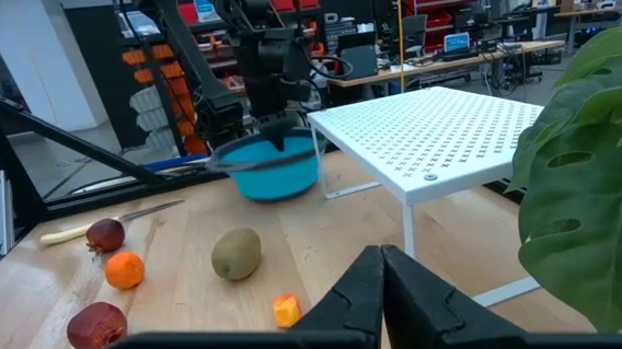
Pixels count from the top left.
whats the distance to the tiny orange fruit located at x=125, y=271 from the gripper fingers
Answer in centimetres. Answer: 40.8 centimetres.
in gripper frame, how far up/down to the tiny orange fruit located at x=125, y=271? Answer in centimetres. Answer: Down 16.9 centimetres.
